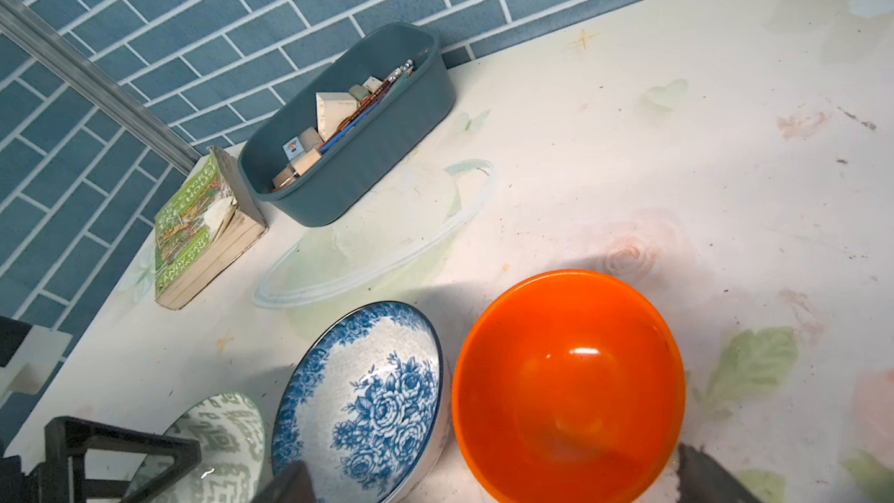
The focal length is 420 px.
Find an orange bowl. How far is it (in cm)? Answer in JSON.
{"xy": [570, 367], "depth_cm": 24.4}
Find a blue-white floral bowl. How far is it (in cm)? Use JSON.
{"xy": [363, 421], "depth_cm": 28.4}
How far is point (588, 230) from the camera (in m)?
0.32
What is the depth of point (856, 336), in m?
0.21
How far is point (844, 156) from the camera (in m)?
0.27
